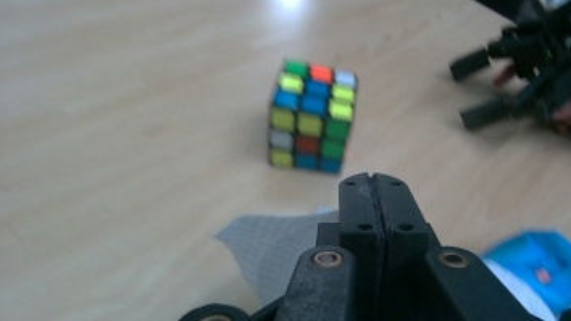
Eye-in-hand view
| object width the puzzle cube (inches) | 2 |
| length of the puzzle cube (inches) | 3 |
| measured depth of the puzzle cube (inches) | 9 |
